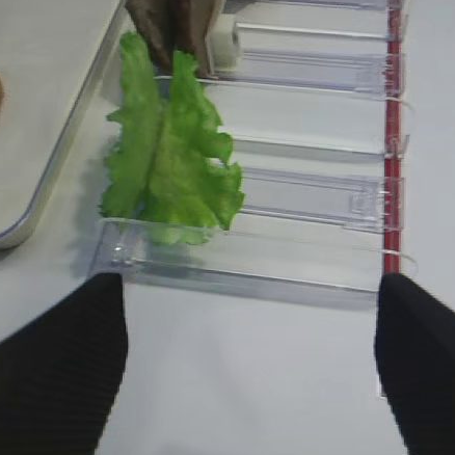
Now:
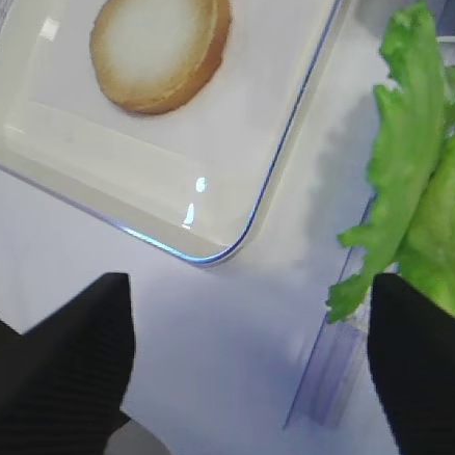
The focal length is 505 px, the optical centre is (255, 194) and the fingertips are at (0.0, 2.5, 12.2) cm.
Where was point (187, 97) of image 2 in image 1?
out of view
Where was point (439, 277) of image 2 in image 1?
[171, 210]
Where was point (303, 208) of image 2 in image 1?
[73, 209]
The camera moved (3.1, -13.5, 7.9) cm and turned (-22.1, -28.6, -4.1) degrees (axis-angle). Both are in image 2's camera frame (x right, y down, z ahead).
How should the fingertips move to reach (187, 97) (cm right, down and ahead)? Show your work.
Same point in image 1: out of view, so can't triangulate
Depth ≈ 29.6 cm
Right of the camera = (x − centre x) × depth ÷ focal length = (187 − 255) × 29.6 ÷ 505 = -4.0 cm
Down from the camera = (y − centre y) × depth ÷ focal length = (97 − 194) × 29.6 ÷ 505 = -5.7 cm
Offset = (right, down, depth) − fingertips = (-4.0, -5.7, 29.6) − (0.0, 2.5, 12.2) = (-4.0, -8.2, 17.4) cm
Would the fingertips close on that exact spot? no
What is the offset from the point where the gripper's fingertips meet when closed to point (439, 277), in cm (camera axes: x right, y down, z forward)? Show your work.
Same point in image 1: (171, 210)
Lens distortion: small
Without the rotation = (171, 210) rotated by (22.1, 28.6, 4.1) degrees = (444, 2)
Parallax in y = 2 − 277 = -275 px
Pixels from centre = 2 − 194 = -192 px
Depth = (focal length × move down − pixels from centre × move ahead) ÷ parallax = (505 × (-13.5) − (-192) × 7.9) ÷ (-275) = (-6817.5 − (-1516.8)) ÷ (-275) = -5300.7 ÷ (-275) = 19.3 cm
Right of the camera = (x − centre x) × depth ÷ focal length = (439 − 255) × 19.3 ÷ 505 = 7.0 cm
Down from the camera = (y − centre y) × depth ÷ focal length = (277 − 194) × 19.3 ÷ 505 = 3.2 cm
Offset = (right, down, depth) − fingertips = (7.0, 3.2, 19.3) − (0.0, 2.5, 12.2) = (7.0, 0.7, 7.1) cm
Would the fingertips close on that exact spot? no
